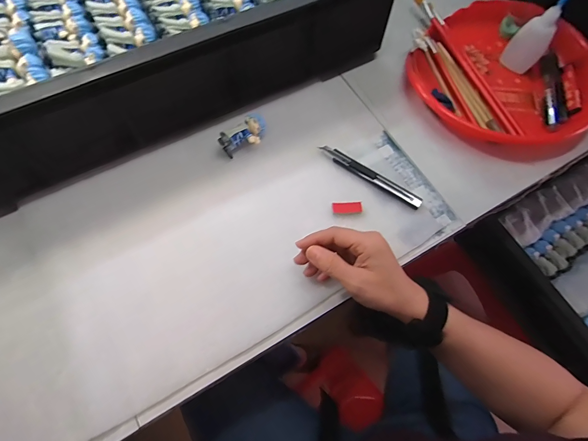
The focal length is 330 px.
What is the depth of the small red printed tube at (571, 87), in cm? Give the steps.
Edge pixels: (567, 64), (576, 113)
True size parallel to the image plane ≈ 6.7 cm
Size in pixels = √((576 - 567)² + (113 - 64)²) = 50 px
Depth = focal length · true size / size in pixels = 330 · 6.7 / 50 = 44.2 cm
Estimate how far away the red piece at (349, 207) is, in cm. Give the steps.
Edge pixels: (332, 208), (362, 207)
True size parallel to the image plane ≈ 3.5 cm
Size in pixels = √((362 - 332)² + (208 - 207)²) = 30 px
Depth = focal length · true size / size in pixels = 330 · 3.5 / 30 = 38.5 cm
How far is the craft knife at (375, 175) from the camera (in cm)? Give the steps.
Edge pixels: (319, 146), (421, 205)
True size parallel to the image plane ≈ 14.1 cm
Size in pixels = √((421 - 319)² + (205 - 146)²) = 118 px
Depth = focal length · true size / size in pixels = 330 · 14.1 / 118 = 39.4 cm
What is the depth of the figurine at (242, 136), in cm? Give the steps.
Edge pixels: (222, 148), (265, 122)
True size parallel to the image plane ≈ 6.2 cm
Size in pixels = √((265 - 222)² + (148 - 122)²) = 50 px
Depth = focal length · true size / size in pixels = 330 · 6.2 / 50 = 40.9 cm
